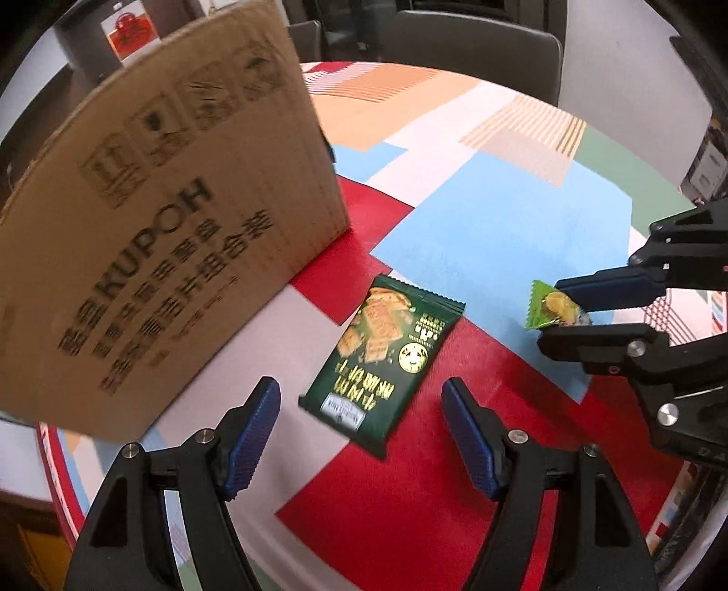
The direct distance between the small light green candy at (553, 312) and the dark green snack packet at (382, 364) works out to 8.2 cm.
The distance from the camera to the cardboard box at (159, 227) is 8.6 cm.
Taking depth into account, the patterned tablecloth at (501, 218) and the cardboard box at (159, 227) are 19.7 cm apart.
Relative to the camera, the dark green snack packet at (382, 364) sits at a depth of 13.2 cm.
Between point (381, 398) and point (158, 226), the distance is 12.2 cm.
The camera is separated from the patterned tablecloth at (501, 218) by 16.8 cm.
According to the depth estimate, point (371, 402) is 12.4 cm from the camera.
